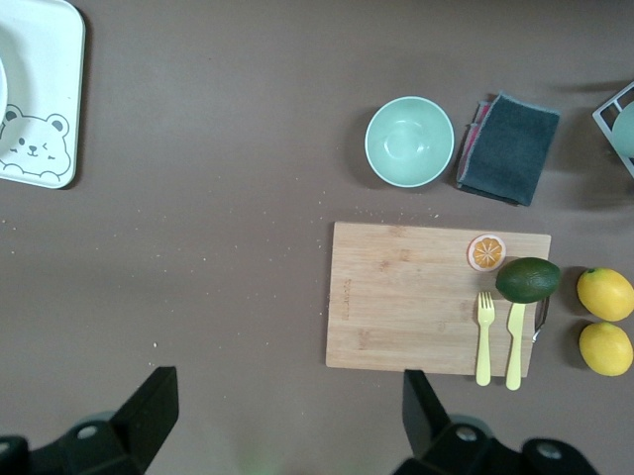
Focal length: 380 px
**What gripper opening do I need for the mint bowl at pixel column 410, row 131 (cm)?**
11.9 centimeters

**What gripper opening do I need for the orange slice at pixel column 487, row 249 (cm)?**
5.7 centimeters

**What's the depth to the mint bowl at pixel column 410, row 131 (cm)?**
54.7 centimeters

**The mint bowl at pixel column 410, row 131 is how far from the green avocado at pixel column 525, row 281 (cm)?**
26.4 centimeters

